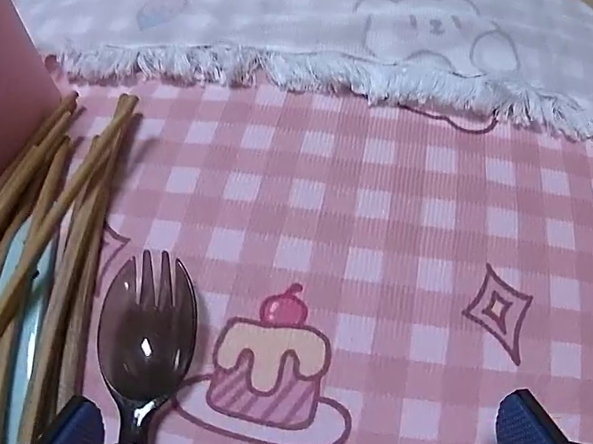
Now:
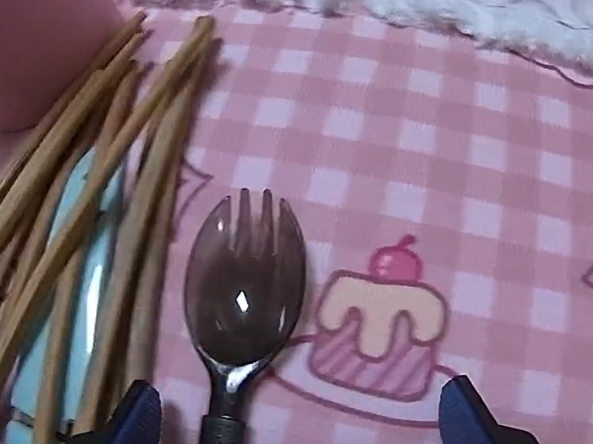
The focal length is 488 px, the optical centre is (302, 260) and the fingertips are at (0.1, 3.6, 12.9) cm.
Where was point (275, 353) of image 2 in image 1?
[175, 390]
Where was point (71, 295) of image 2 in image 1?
[12, 341]
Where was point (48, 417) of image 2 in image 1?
out of view
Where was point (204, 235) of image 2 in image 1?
[113, 291]
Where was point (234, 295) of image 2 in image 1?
[139, 341]
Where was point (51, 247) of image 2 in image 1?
out of view
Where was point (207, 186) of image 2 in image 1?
[124, 248]
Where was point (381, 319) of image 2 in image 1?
[270, 358]
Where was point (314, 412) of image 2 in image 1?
[213, 440]
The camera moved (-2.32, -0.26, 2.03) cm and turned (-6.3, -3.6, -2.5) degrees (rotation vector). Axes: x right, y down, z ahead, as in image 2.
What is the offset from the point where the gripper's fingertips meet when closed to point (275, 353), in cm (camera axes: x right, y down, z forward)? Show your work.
In image 1: (175, 390)
Lens distortion: too large to triangulate
Depth ~ 12.7 cm
Right of the camera = (x - centre x) * depth / focal length = (275 - 302) * 12.7 / 488 = -0.7 cm
Down from the camera = (y - centre y) * depth / focal length = (353 - 260) * 12.7 / 488 = 2.4 cm
Offset = (right, down, depth) - fingertips = (-0.7, 2.4, 12.7) - (0.1, 3.6, 12.9) = (-0.8, -1.2, -0.2) cm
Is that point where the fingertips would close? maybe
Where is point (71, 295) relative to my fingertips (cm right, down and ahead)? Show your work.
In image 1: (12, 341)
Lens distortion: too large to triangulate
Depth ~ 13.4 cm
Right of the camera ~ -6.9 cm
Down from the camera ~ 1.0 cm
Offset = (right, down, depth) - fingertips = (-6.9, 1.0, 13.4) - (0.1, 3.6, 12.9) = (-7.0, -2.6, 0.5) cm
Is that point where the fingertips would close? no
